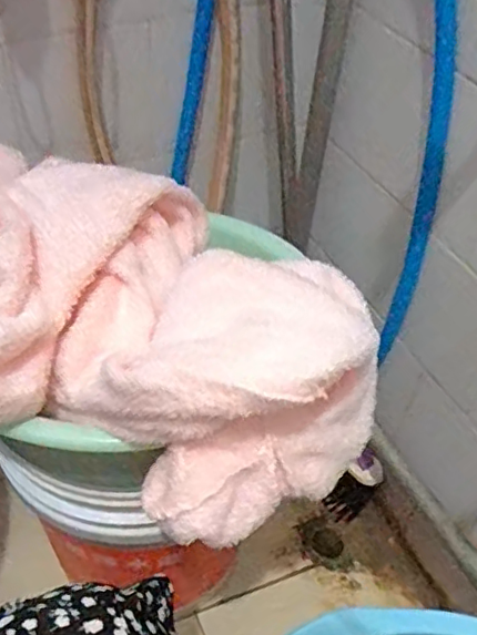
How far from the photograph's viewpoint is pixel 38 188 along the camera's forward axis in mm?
500

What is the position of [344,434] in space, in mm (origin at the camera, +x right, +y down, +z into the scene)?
(76, 87, 474)

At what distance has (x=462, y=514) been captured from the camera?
2.438 ft

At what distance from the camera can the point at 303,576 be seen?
0.891m

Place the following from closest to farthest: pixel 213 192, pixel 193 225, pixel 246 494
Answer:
1. pixel 246 494
2. pixel 193 225
3. pixel 213 192

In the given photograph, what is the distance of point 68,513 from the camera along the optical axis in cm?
57.5

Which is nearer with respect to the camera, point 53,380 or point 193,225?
point 53,380

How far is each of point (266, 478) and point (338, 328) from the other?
11.0 centimetres

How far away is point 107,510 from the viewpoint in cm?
57.4

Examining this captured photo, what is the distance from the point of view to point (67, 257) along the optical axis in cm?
45.9

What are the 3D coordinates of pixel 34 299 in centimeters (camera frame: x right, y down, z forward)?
(-14.1, -1.1, 44.0)

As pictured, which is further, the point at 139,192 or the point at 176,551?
the point at 176,551

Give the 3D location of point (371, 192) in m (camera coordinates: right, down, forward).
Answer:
(0.153, -0.144, 0.803)

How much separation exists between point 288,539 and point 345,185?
1.625 ft

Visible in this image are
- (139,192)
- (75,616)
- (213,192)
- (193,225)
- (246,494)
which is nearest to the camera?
(75,616)

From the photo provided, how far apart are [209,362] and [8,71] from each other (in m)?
0.445

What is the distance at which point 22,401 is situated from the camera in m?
0.428

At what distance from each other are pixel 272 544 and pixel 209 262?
1.947ft

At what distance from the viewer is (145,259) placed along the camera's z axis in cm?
51.1

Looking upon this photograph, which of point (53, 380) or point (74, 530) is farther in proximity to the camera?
point (74, 530)

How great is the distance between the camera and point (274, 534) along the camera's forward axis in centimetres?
92.6

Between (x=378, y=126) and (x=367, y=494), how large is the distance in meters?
0.513

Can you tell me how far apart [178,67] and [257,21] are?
0.303 feet
